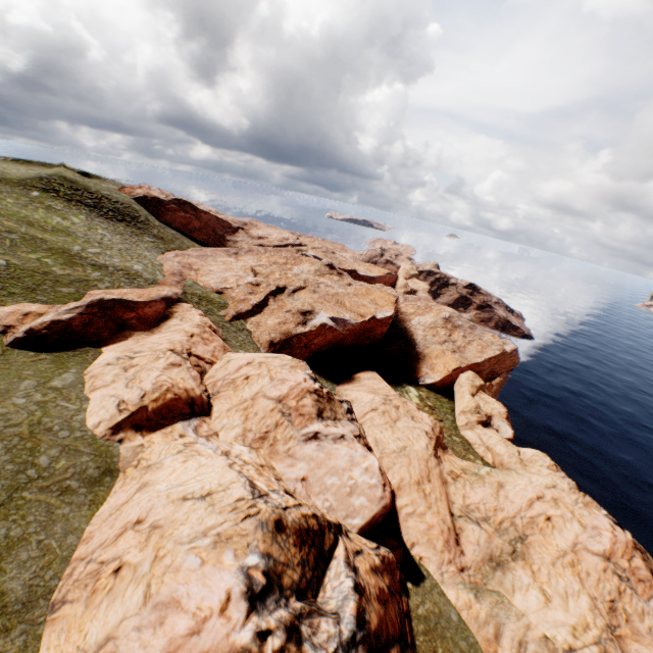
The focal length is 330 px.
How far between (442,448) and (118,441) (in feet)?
91.9

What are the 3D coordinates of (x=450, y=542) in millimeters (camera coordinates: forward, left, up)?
(23328, -8857, -15418)

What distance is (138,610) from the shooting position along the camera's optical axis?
33.7 ft

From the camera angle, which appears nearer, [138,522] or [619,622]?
[138,522]

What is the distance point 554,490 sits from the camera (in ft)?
88.3

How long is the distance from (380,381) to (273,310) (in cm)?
1758

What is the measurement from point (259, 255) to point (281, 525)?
196ft

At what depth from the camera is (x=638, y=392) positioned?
7231 cm

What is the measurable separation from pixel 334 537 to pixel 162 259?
154 ft

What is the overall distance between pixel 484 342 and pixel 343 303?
93.7ft

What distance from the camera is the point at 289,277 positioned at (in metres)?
53.5

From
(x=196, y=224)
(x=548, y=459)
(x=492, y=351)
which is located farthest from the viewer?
(x=196, y=224)

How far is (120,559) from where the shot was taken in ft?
39.3

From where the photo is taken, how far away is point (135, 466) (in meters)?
17.6

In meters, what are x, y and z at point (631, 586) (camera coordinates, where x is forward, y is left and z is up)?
(21.86, -20.39, -17.39)

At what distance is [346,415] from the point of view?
86.3 feet

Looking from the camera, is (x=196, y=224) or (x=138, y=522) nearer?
(x=138, y=522)

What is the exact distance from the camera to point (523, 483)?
27.5 metres

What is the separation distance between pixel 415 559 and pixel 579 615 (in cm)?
1017

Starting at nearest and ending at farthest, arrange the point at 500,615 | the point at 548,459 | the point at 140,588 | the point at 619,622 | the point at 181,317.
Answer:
the point at 140,588 < the point at 500,615 < the point at 619,622 < the point at 181,317 < the point at 548,459

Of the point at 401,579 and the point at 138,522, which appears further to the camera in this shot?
the point at 401,579

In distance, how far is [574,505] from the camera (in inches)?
1011

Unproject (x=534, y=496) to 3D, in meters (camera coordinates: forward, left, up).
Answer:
(26.17, -16.64, -13.62)
